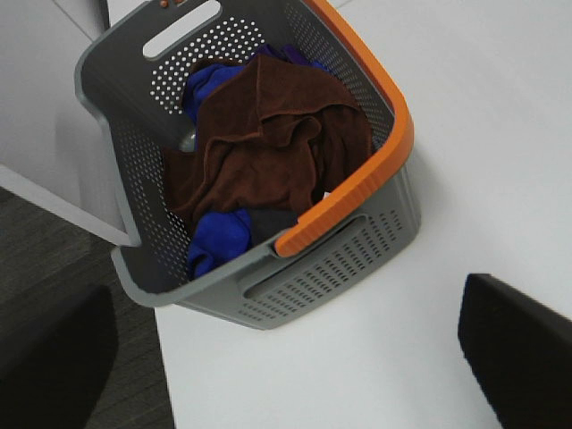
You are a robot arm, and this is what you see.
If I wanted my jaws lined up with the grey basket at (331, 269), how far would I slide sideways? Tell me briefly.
4.6 cm to the right, roughly.
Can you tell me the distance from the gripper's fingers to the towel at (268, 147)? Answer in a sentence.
It measures 39.4 cm.
